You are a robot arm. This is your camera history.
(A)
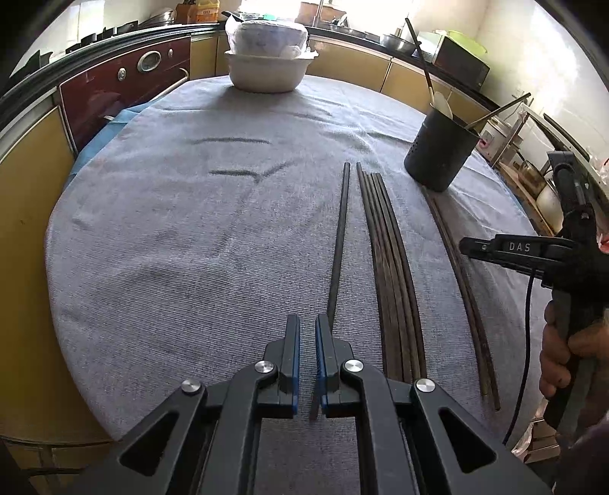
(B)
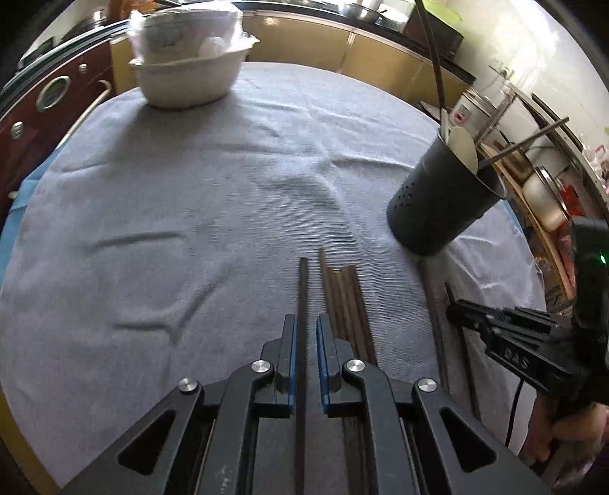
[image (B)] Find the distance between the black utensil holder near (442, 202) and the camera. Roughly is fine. That's 16cm.
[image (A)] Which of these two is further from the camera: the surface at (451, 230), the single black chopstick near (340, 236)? Farther: the surface at (451, 230)
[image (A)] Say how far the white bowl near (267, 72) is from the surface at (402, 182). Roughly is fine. Roughly 31cm in a straight line.
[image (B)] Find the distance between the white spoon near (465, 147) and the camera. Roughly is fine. Around 12cm.
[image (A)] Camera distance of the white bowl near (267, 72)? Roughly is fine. Close to 32cm.
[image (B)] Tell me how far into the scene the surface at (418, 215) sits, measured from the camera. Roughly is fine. Somewhere near 18cm.
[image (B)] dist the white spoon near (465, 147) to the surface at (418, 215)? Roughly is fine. roughly 7cm
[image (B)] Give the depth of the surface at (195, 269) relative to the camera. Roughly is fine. Close to 15cm.
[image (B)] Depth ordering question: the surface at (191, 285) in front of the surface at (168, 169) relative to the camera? Yep
